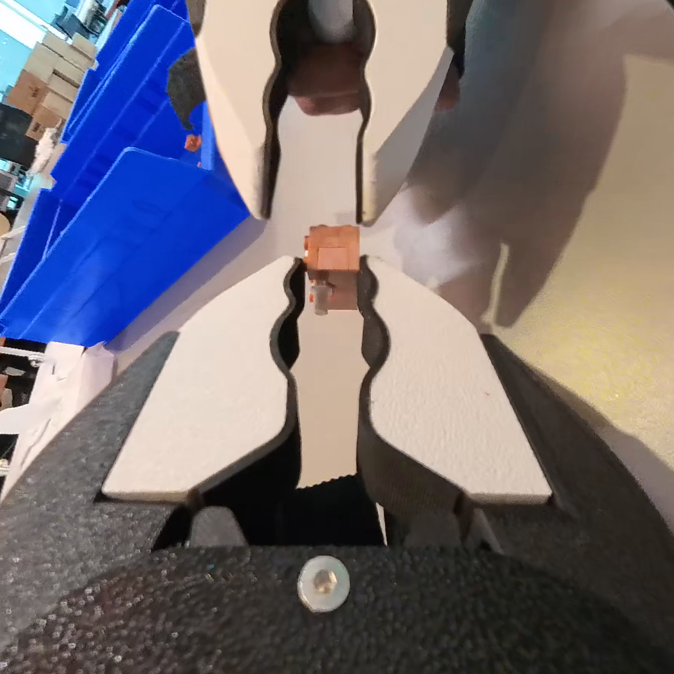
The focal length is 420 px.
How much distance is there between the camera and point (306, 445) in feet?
0.723

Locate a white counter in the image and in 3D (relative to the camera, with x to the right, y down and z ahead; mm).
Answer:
(643, 229), at (105, -38, 143)

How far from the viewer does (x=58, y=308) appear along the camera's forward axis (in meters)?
0.380

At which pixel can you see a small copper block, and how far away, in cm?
(332, 256), 12.8 cm

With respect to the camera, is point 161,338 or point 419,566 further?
point 161,338

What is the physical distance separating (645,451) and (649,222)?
0.248 ft

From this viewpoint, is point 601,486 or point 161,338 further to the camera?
point 161,338

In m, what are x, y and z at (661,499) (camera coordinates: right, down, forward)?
(0.090, 0.044, 0.124)

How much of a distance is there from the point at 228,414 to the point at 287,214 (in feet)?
0.794

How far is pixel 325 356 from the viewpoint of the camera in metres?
0.229

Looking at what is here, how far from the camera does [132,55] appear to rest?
1.248 ft

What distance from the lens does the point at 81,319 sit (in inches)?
15.92

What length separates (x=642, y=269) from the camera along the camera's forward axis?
14.0 centimetres

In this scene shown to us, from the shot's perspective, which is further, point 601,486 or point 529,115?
point 529,115

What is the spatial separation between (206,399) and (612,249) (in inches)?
5.75

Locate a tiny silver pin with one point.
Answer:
(321, 297)

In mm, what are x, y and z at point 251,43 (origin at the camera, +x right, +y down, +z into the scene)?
(-25, -87, 115)

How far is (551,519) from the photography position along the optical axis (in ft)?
0.206

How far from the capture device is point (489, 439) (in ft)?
0.240

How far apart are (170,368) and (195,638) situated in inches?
1.90
